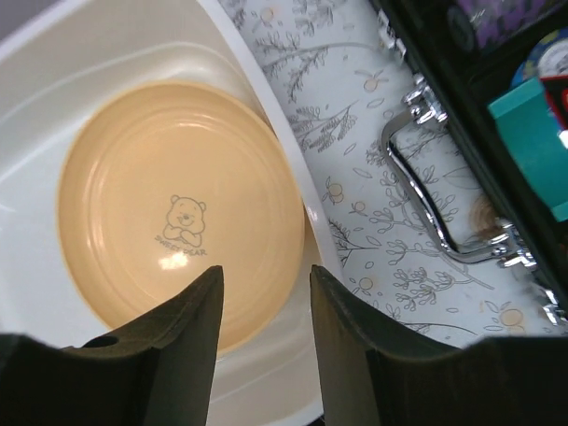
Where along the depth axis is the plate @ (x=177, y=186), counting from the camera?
About 284 mm.
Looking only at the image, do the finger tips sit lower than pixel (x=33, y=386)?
No.
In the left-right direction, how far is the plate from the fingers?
Left 71 mm.
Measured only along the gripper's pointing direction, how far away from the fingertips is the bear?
About 104 mm.
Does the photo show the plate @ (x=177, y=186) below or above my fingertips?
Above.
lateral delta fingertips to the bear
Left 65 mm.
